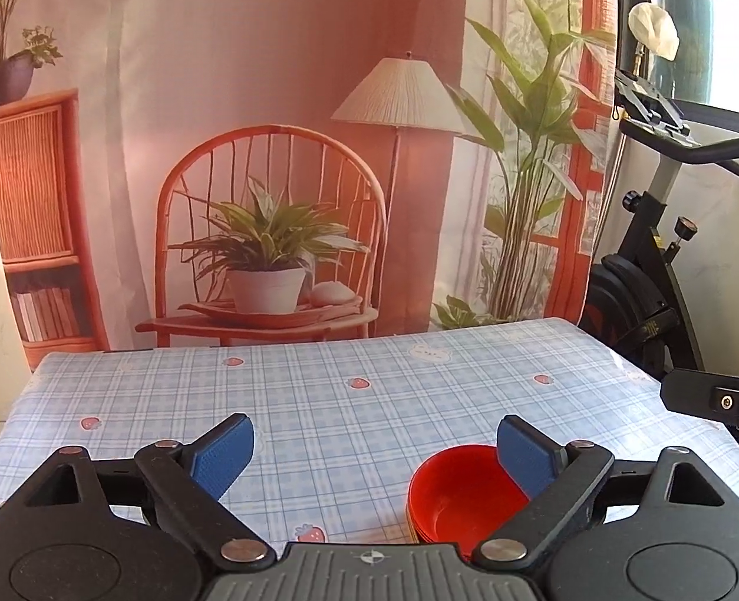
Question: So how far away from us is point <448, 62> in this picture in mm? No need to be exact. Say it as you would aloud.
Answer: Six hundred seventy-nine millimetres.

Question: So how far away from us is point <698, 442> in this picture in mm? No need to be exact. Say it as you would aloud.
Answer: Four hundred fifty-eight millimetres.

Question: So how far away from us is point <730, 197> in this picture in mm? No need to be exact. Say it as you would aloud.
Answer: Eight hundred forty-five millimetres.

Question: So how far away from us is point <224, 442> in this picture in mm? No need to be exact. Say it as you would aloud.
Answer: One hundred seventeen millimetres.

